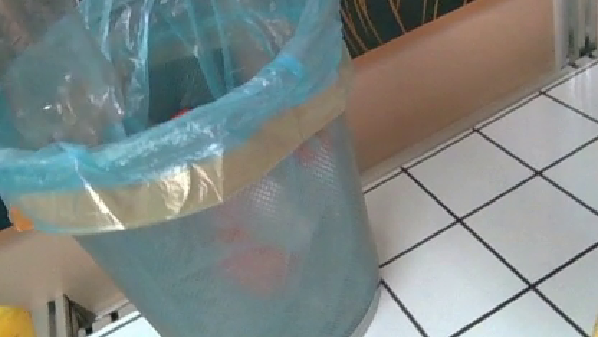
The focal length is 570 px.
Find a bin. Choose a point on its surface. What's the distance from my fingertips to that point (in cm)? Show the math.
Where the fingertips would meet: pixel (311, 331), depth: about 9.3 cm
Bin: pixel (265, 306), depth: about 40.3 cm
Ahead = object depth - fingertip depth = 40.3 - 9.3 = 31.0 cm
Right of the fingertips: about -2.6 cm
Down from the fingertips: about 9.7 cm
Total distance = sqrt(ahead^2 + right^2 + down^2) = sqrt(31.0^2 + (-2.6)^2 + 9.7^2) = 32.6 cm
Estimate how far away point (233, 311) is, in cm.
39.8
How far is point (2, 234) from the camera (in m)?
0.58
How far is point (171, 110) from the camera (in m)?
0.52
